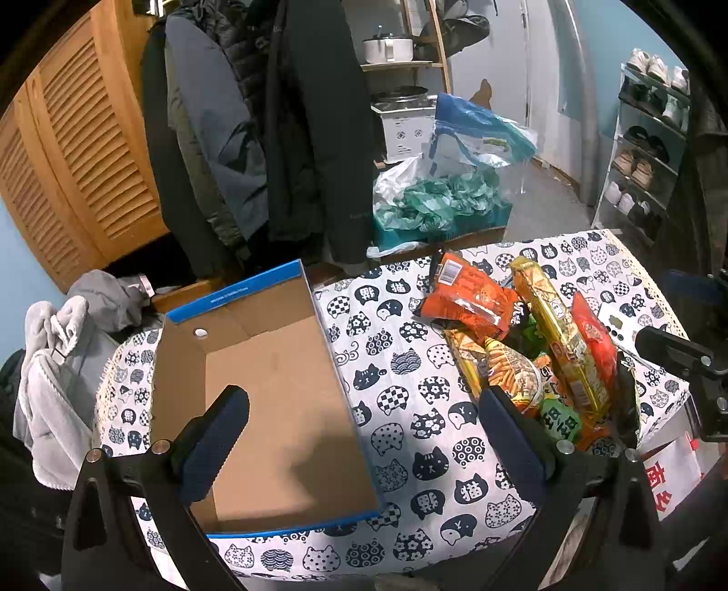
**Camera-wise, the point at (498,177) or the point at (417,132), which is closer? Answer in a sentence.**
That's the point at (498,177).

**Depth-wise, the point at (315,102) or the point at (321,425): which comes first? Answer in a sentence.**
The point at (321,425) is the nearer one.

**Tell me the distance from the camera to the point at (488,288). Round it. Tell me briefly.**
Looks like 12 in.

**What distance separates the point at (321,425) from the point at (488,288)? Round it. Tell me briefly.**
~10 in

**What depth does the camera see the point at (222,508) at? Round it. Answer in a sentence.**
It's roughly 10 in from the lens.

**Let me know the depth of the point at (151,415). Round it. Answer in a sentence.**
It's roughly 9 in from the lens.

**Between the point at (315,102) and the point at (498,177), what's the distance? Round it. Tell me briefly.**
Around 16 in.

